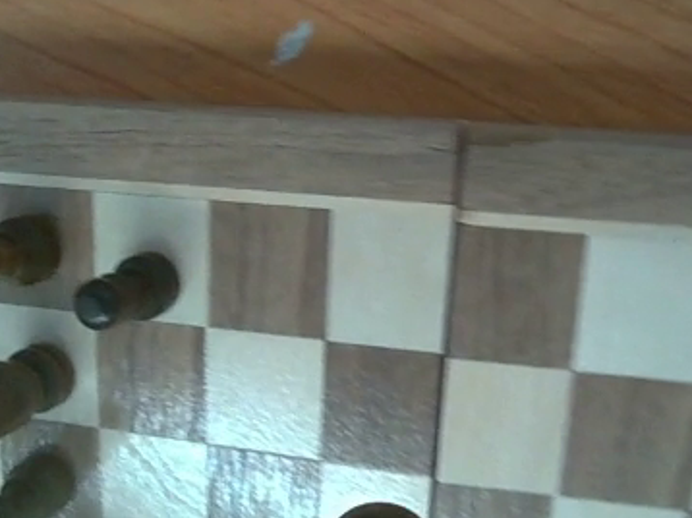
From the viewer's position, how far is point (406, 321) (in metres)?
0.172

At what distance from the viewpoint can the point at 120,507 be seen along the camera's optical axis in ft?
0.651

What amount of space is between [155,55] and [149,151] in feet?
0.119

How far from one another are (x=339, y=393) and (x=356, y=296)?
0.079 ft

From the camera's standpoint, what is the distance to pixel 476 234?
0.165 metres

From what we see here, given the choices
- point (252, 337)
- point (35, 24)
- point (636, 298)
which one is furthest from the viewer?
point (35, 24)

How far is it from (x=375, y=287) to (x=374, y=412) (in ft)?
0.099

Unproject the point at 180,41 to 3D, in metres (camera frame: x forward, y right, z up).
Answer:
(0.200, -0.042, 0.056)

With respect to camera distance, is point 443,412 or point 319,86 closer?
point 443,412

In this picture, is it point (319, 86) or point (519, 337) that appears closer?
point (519, 337)

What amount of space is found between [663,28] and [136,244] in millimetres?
133

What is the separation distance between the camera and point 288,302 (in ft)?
0.583

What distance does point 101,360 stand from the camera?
19.2cm

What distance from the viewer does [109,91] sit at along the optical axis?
0.207 meters

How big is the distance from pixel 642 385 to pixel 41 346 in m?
0.147

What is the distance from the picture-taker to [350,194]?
0.558 feet

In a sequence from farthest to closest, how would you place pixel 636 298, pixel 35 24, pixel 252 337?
1. pixel 35 24
2. pixel 252 337
3. pixel 636 298

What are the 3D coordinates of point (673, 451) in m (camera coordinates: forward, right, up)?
(0.163, 0.073, -0.043)

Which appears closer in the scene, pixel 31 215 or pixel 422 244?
pixel 422 244

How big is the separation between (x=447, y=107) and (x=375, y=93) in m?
0.018

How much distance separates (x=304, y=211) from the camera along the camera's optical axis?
0.173 meters

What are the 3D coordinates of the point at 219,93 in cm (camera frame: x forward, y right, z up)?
(20.0, -3.2, 4.2)

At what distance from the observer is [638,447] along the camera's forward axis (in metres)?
0.164
